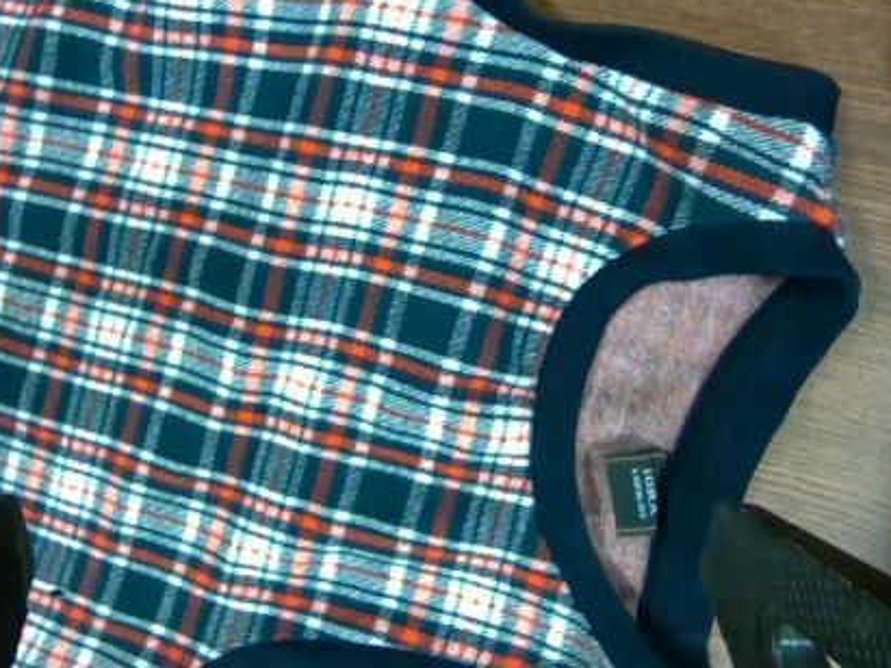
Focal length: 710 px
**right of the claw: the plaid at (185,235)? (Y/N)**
N.

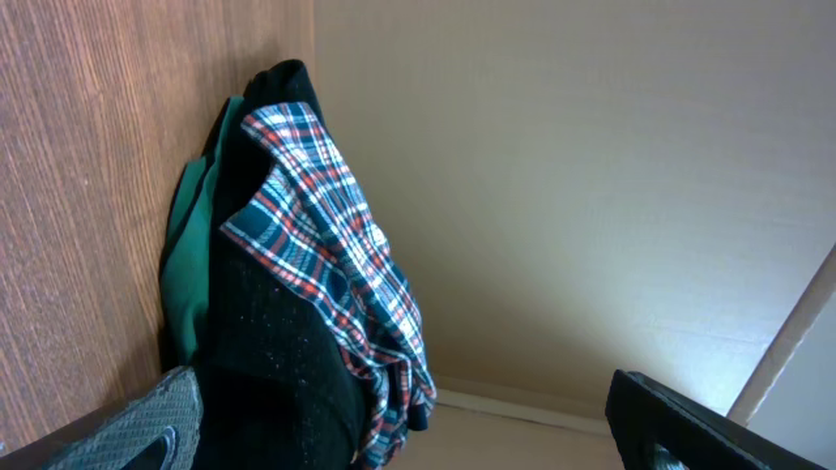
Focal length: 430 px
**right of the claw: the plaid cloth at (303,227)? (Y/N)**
N.

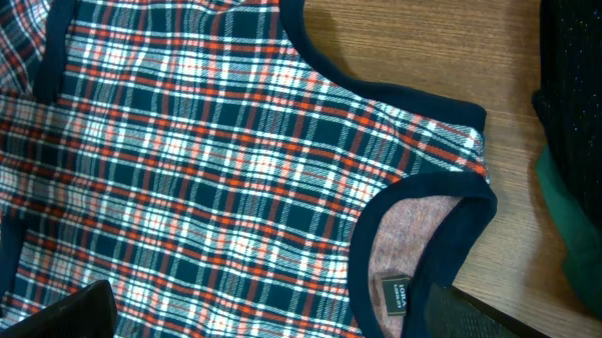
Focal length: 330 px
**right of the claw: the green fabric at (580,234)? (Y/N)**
Y.

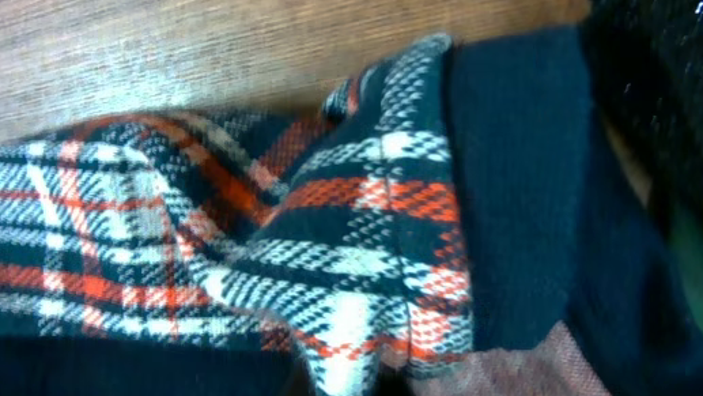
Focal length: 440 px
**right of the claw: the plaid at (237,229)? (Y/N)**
N.

